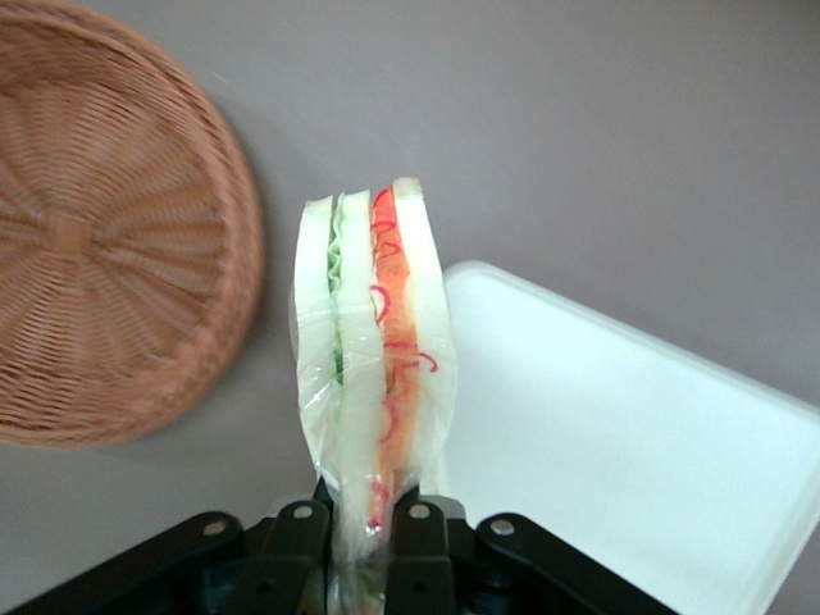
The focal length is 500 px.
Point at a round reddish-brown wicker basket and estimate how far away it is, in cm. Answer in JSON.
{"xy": [132, 217], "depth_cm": 36.4}
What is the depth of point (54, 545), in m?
0.411
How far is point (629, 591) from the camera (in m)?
0.090
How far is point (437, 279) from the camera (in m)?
0.164
